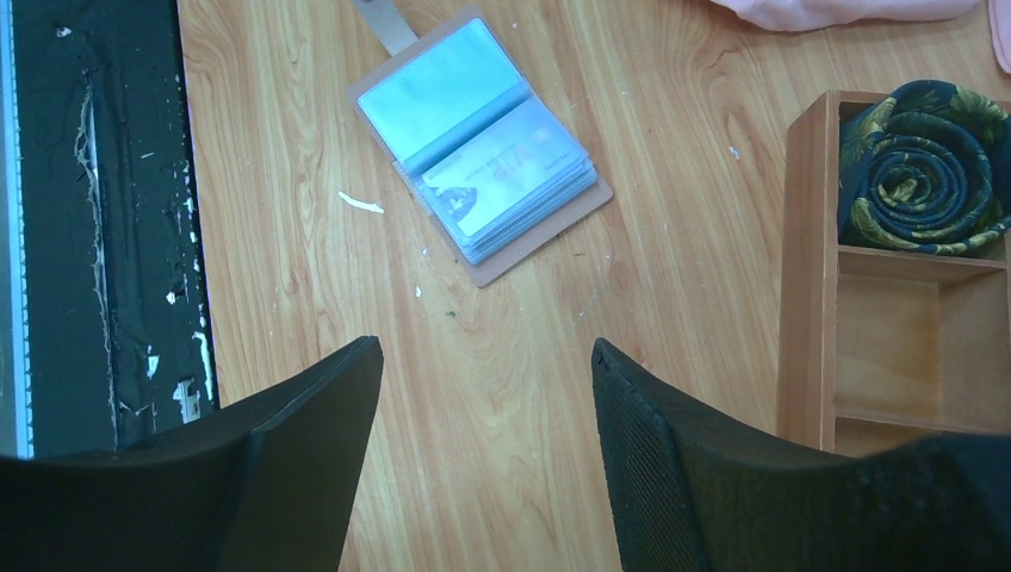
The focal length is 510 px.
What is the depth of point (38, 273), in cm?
34.0
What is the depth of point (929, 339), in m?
0.29
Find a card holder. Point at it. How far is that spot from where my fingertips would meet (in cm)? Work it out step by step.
Where the fingertips would meet: at (480, 350), depth ≈ 14.9 cm
Card holder: at (492, 166), depth ≈ 31.4 cm
Ahead = object depth - fingertip depth = 31.4 - 14.9 = 16.5 cm
Right of the fingertips ≈ 0.1 cm
Down from the fingertips ≈ -9.1 cm
Distance = √(ahead² + right² + down²) = √(16.5² + 0.1² + (-9.1)²) = 18.8 cm
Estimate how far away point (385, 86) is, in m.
0.33
